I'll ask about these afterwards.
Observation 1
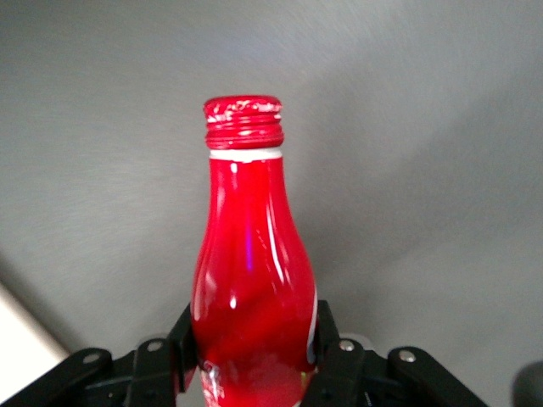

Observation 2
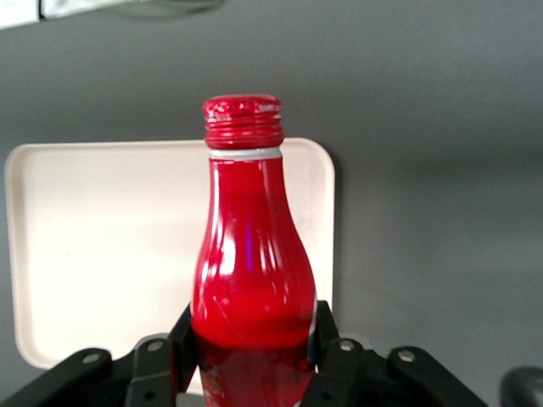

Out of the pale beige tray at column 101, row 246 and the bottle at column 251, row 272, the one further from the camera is the pale beige tray.
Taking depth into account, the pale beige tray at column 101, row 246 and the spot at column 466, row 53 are 39.8 cm apart.
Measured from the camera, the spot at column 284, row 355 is 12.3 cm away.
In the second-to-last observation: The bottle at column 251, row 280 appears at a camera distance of 11.7 cm.
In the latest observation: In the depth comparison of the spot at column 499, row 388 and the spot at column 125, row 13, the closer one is the spot at column 499, row 388.
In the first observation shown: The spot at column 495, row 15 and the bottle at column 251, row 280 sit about 17.9 cm from each other.
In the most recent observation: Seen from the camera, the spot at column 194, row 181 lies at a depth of 32.8 cm.
